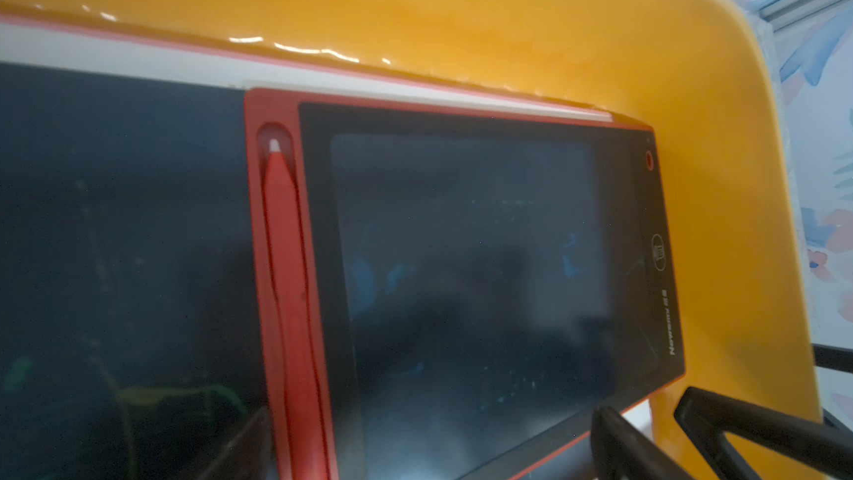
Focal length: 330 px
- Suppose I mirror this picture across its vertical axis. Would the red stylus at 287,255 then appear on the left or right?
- right
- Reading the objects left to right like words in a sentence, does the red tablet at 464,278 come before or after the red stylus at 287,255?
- after
